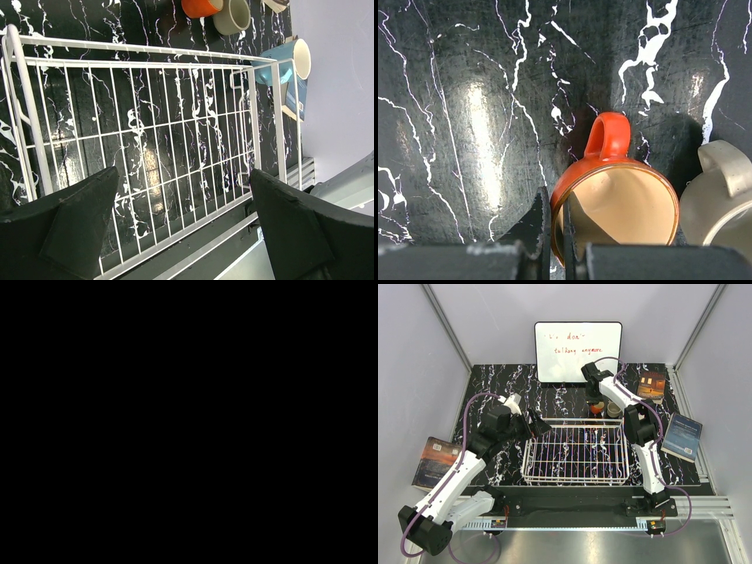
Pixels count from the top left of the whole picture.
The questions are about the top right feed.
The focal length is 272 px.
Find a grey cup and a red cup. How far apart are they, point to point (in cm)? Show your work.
Grey cup: at (732, 206), depth ≈ 13.0 cm
Red cup: at (614, 200), depth ≈ 15.7 cm
Offset in the image plane ≈ 5.2 cm
Depth offset = 15.7 - 13.0 = 2.7 cm
Total distance = sqrt(offset in the image plane^2 + depth offset^2) = sqrt(5.2^2 + 2.7^2) = 5.9 cm
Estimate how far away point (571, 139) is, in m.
0.171
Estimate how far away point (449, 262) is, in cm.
3.3
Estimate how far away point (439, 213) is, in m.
0.198
